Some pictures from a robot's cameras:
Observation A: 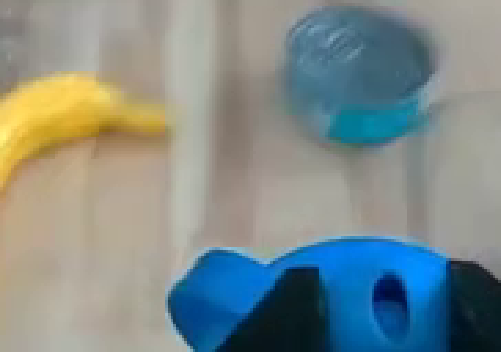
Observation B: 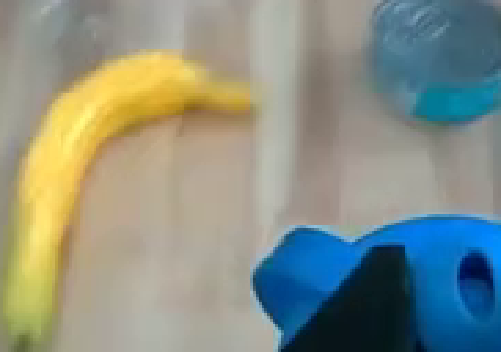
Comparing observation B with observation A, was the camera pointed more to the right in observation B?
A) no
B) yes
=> A
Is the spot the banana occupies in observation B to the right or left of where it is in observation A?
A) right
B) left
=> A
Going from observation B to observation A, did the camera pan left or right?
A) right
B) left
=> A
